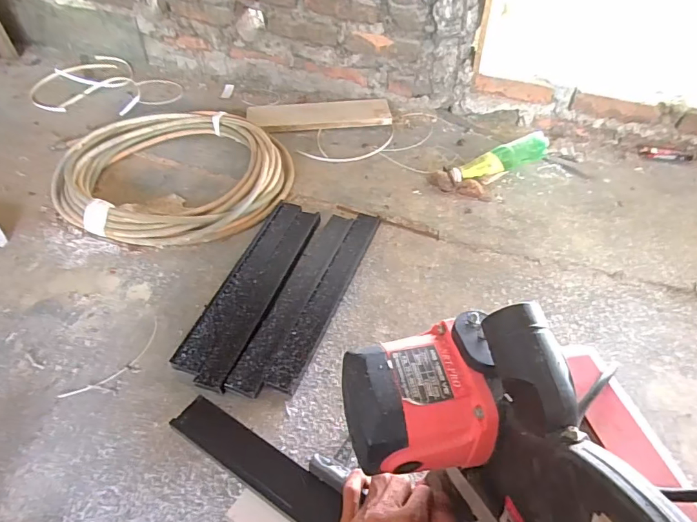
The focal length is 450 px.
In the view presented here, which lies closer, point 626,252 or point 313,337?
point 313,337

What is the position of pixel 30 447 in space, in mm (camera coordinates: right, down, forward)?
(-401, 235, 569)

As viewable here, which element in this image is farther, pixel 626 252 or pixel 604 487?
pixel 626 252

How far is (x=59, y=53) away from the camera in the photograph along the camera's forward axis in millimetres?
1283

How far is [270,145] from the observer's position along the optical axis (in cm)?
94.4

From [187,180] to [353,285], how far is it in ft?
1.442

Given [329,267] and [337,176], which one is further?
[337,176]

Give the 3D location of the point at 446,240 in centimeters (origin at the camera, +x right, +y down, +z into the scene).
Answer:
(18.4, -3.9, 84.3)

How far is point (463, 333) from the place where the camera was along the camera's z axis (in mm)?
363

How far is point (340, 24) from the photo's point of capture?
1.090 m

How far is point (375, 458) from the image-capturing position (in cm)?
33.8

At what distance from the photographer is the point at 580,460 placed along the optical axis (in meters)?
0.254

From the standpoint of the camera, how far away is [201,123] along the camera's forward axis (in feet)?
3.337

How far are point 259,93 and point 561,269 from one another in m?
0.857

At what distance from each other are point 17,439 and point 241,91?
3.032 feet

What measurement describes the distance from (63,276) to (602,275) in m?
0.917

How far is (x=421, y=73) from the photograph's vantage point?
3.628ft

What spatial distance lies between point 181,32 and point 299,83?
1.134 feet

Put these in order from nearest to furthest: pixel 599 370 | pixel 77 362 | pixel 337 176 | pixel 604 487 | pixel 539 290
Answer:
1. pixel 604 487
2. pixel 599 370
3. pixel 77 362
4. pixel 539 290
5. pixel 337 176

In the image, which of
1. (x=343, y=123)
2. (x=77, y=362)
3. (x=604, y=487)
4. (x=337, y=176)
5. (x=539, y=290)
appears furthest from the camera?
(x=343, y=123)

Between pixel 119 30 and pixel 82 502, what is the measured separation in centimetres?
117.9

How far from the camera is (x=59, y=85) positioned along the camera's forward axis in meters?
1.132

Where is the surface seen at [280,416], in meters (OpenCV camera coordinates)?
(-0.092, 0.210, 0.610)
